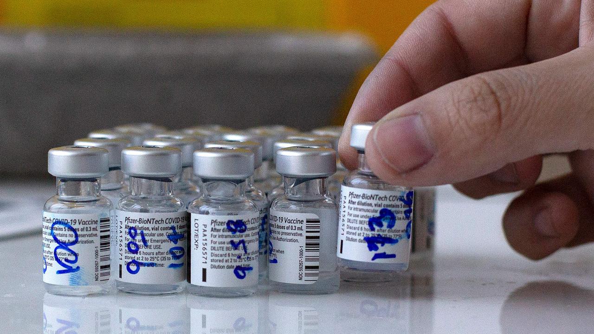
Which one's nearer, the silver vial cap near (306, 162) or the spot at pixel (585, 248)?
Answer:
It looks like the silver vial cap near (306, 162) is nearer.
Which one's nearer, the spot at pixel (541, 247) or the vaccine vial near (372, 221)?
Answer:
It looks like the vaccine vial near (372, 221) is nearer.
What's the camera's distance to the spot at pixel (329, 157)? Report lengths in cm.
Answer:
It's 24.2 cm away.
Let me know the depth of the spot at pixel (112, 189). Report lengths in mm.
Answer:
267 mm, roughly.
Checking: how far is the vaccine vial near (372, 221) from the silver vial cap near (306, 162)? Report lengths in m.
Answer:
Approximately 0.020 m.
